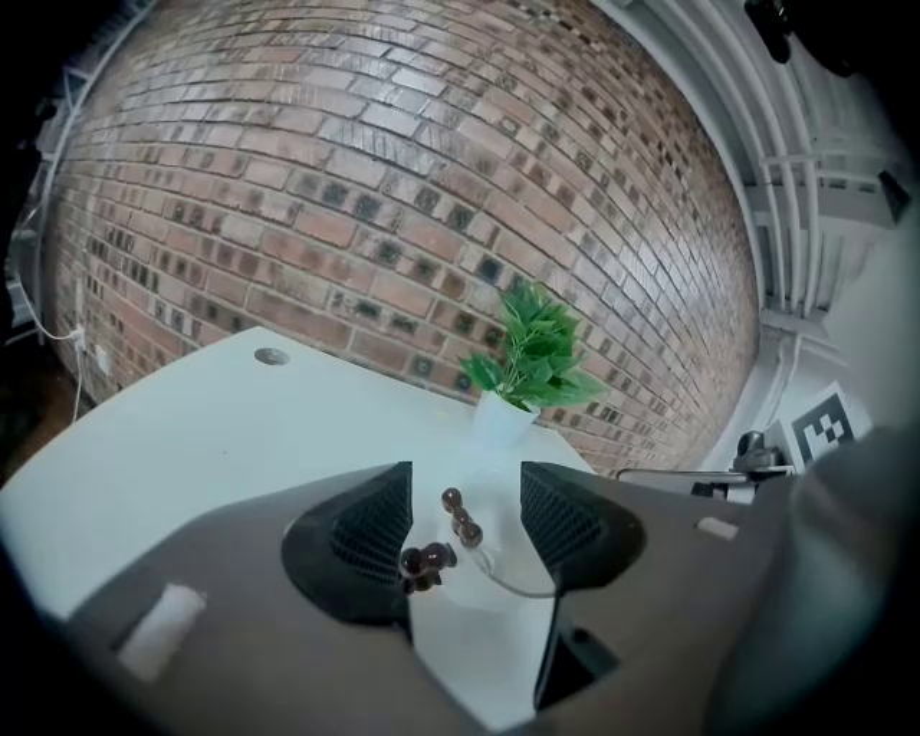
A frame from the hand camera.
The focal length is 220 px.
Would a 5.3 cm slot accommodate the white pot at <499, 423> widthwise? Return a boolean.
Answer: False
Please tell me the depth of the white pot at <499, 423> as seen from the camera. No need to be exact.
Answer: ~34 cm.
